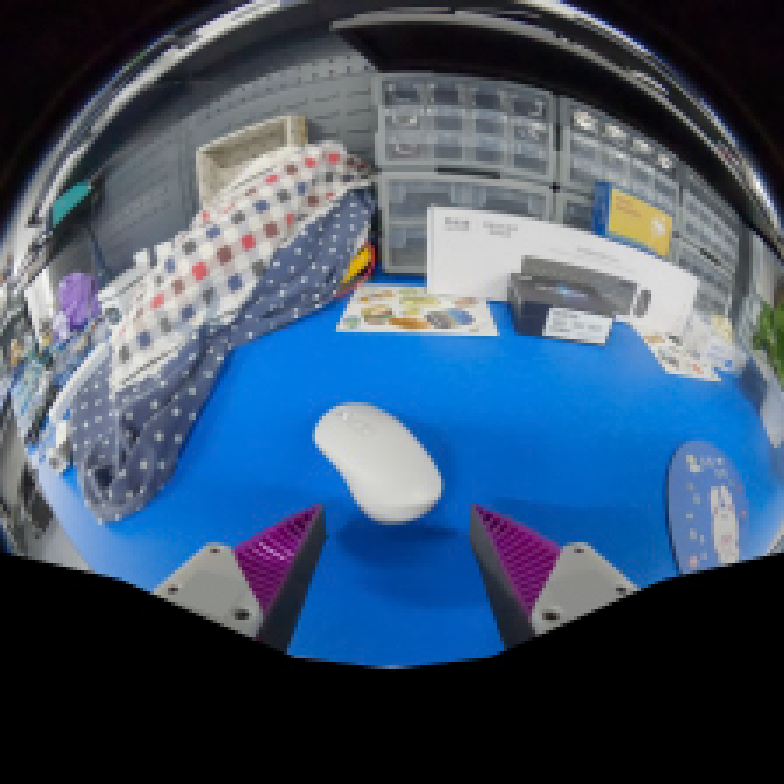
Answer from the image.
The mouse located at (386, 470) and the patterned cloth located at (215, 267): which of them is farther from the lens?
patterned cloth
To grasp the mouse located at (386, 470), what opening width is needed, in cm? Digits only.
5.8
